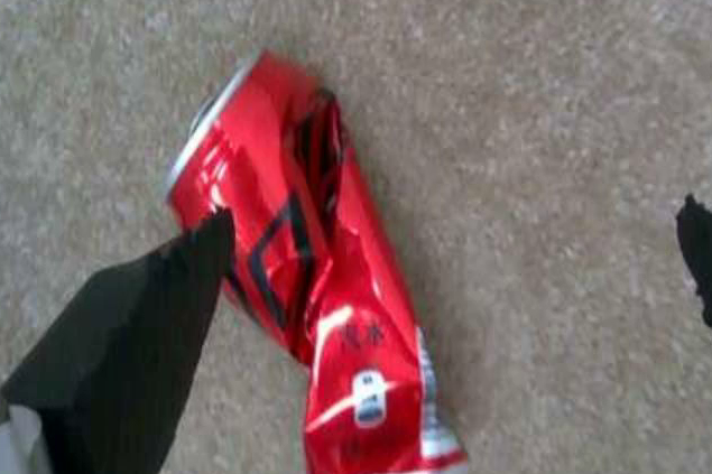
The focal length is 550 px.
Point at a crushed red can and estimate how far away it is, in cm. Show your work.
Location: (269, 157)
Opposite edges: (248, 313), (395, 258)
Span in the image = sqrt((395 - 248)**2 + (313 - 258)**2) = 157 px
Physical span ~ 4.9 cm
Distance = focal length * physical span / span in the image = 550 * 4.9 / 157 = 17.2 cm
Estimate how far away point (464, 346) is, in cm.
20.4
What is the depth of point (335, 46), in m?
0.202
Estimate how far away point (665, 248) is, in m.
0.189
